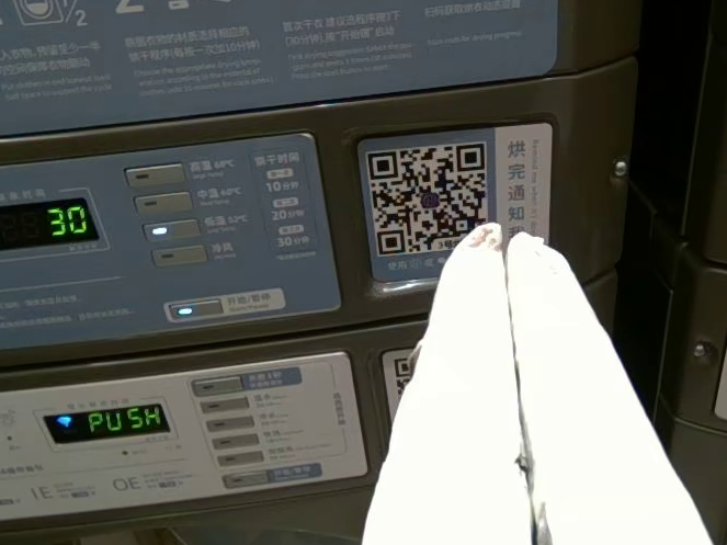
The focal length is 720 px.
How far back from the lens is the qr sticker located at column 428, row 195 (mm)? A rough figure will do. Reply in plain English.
The camera is 383 mm from the qr sticker located at column 428, row 195.

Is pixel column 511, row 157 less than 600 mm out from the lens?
Yes.

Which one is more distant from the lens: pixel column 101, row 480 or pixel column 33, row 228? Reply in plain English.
The farther one is pixel column 101, row 480.

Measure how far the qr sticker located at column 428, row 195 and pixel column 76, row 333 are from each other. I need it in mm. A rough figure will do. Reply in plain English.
Around 209 mm.

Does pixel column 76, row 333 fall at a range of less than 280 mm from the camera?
No.

